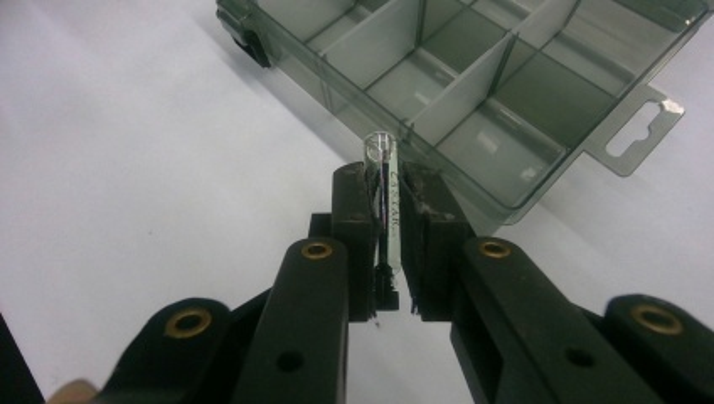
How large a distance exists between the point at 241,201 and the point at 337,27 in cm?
11.5

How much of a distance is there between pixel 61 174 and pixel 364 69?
162mm

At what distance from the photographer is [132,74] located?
20.7 cm

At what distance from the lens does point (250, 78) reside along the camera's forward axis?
199mm

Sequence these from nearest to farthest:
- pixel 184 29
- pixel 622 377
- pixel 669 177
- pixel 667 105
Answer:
pixel 622 377 < pixel 667 105 < pixel 669 177 < pixel 184 29

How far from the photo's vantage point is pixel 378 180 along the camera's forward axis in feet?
0.310

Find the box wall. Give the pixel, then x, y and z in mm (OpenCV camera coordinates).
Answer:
(470, 76), at (46, -51, 147)

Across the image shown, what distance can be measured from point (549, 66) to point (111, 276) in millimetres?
207

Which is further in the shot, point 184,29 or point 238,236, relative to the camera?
point 184,29

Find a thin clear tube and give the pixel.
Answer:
(383, 191)

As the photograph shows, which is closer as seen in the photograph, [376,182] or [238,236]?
[376,182]

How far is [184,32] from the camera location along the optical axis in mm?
216

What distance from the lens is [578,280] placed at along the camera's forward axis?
0.149 meters

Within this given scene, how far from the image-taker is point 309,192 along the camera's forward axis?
0.170m

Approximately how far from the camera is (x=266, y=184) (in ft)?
0.568

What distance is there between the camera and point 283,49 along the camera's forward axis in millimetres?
168

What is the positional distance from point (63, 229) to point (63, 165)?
1.45 inches

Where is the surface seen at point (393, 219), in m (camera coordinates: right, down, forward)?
(0.009, 0.004, 0.092)

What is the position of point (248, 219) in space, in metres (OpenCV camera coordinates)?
(-0.049, 0.008, 0.167)
